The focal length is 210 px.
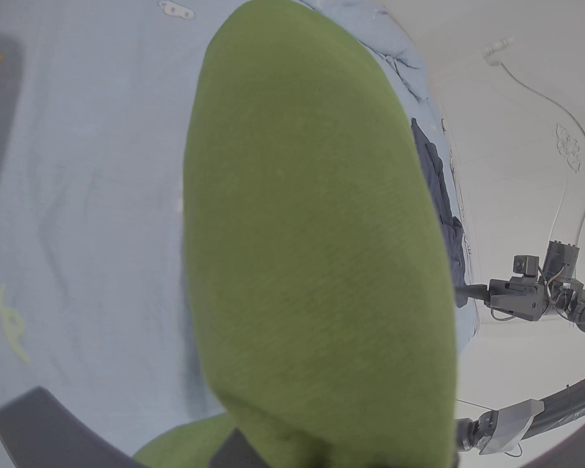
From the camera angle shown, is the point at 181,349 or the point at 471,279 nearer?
the point at 181,349

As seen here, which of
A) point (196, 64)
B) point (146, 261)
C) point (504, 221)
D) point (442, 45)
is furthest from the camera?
point (442, 45)

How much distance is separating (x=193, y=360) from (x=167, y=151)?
174mm

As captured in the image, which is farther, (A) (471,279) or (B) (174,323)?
(A) (471,279)

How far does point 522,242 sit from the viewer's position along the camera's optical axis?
0.53 meters

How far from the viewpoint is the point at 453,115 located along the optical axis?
79.7cm

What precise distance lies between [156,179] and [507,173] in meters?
1.12

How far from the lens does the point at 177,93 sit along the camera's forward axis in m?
0.17

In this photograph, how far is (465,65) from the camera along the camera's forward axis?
0.71 metres

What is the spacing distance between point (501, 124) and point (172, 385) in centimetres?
128.1

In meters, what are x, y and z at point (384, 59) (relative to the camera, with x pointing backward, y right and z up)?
(-0.540, 0.290, 0.600)

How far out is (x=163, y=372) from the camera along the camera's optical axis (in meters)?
0.14

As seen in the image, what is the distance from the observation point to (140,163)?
155 millimetres

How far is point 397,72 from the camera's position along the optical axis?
1.931ft

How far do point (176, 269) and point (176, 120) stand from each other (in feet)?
0.44

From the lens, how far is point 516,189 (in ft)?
1.83

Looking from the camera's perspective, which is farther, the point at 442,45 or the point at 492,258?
the point at 442,45

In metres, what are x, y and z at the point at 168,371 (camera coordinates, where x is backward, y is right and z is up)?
(-0.143, -0.101, -0.108)

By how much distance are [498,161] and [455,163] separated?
0.681ft

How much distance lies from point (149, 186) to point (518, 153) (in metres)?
1.17

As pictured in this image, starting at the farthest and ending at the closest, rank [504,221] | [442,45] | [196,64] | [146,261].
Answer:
[442,45] → [504,221] → [196,64] → [146,261]

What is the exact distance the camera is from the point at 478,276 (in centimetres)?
67.5

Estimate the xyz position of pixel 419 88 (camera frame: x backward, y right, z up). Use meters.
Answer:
(-0.619, 0.470, 0.572)
